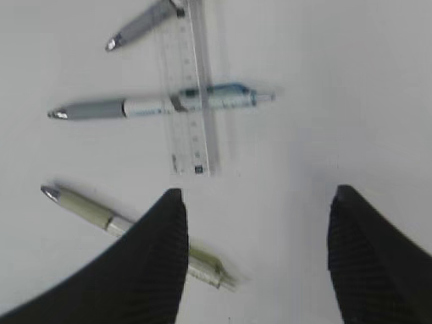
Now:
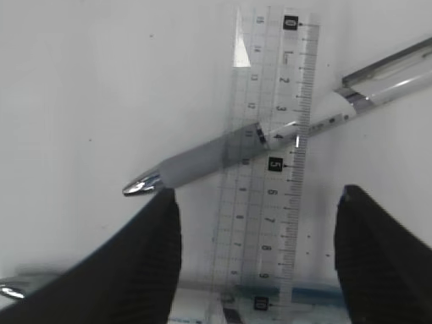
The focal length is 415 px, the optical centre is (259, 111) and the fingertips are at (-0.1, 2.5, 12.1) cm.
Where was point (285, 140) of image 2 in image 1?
[182, 0]
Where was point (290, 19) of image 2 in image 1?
out of view
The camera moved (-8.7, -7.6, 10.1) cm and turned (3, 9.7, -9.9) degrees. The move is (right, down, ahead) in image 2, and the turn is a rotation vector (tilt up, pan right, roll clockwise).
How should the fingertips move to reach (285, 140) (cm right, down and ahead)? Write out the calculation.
Match in image 1: (182, 0)
Lens distortion: small
With the camera's turn undone = (182, 0) rotated by (-3, -9.7, 9.9) degrees = (128, 1)
Shift in x = 128 − 285 = -157 px
Pixels from centre = 128 − 259 = -131 px
Depth = (focal length × move right − pixels from centre × move ahead) / shift = (415 × (-8.7) − (-131) × 10.1) / (-157) = (-3610.5 − (-1323.1)) / (-157) = -2287.4 / (-157) = 14.6 cm
Right of the camera = (x − centre x) × depth / focal length = (285 − 259) × 14.6 / 415 = 0.9 cm
Down from the camera = (y − centre y) × depth / focal length = (140 − 111) × 14.6 / 415 = 1.0 cm
Offset = (right, down, depth) − fingertips = (0.9, 1.0, 14.6) − (-0.1, 2.5, 12.1) = (1.0, -1.5, 2.5) cm
Between the fingers? no
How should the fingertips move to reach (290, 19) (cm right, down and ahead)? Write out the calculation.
Match in image 1: out of view, so can't triangulate
Estimated depth ≈ 14.7 cm
Right of the camera = (x − centre x) × depth / focal length = (290 − 259) × 14.7 / 415 = 1.1 cm
Down from the camera = (y − centre y) × depth / focal length = (19 − 111) × 14.7 / 415 = -3.3 cm
Offset = (right, down, depth) − fingertips = (1.1, -3.3, 14.7) − (-0.1, 2.5, 12.1) = (1.2, -5.8, 2.6) cm
Between the fingers? no
